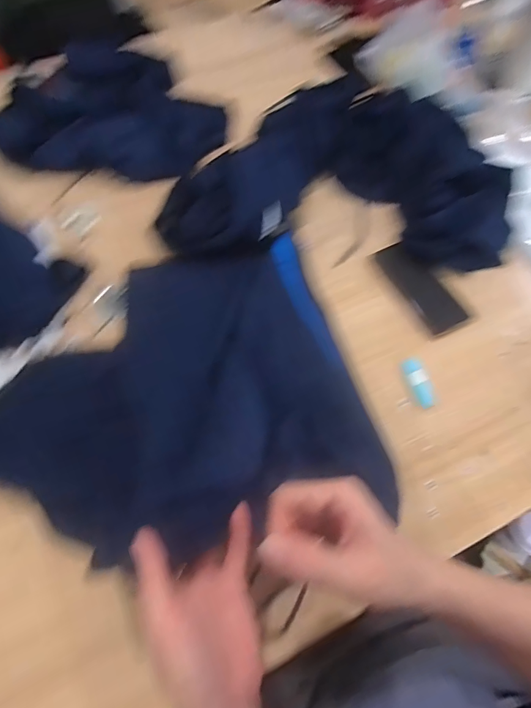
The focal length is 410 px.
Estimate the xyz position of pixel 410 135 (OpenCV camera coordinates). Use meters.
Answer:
(0.231, -0.348, 0.651)

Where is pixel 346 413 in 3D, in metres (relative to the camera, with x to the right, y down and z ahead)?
(0.100, 0.073, 0.504)

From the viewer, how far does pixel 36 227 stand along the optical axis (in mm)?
664

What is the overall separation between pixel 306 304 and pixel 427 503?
300 mm

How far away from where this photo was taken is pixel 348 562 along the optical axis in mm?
230

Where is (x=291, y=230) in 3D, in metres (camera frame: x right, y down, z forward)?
(0.040, -0.193, 0.636)

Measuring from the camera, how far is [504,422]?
51.8 cm

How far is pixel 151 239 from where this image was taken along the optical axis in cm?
65.1

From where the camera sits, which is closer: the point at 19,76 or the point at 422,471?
the point at 422,471

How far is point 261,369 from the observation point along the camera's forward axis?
51.0cm

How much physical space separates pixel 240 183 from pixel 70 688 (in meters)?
0.665

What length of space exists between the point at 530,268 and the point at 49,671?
0.799 meters

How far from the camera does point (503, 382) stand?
0.536 metres

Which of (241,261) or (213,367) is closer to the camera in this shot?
(213,367)

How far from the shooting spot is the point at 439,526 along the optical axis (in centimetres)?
46.2

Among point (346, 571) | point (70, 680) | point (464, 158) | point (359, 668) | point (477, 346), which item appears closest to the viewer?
point (346, 571)

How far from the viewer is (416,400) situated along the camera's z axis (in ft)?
1.737

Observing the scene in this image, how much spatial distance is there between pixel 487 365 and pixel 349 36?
0.910m

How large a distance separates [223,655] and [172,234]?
1.837ft

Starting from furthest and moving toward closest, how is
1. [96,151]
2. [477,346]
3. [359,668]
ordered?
[96,151], [477,346], [359,668]

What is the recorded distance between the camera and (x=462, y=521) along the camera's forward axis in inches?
18.41

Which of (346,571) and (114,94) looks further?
(114,94)

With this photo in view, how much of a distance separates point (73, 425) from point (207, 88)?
2.289 ft
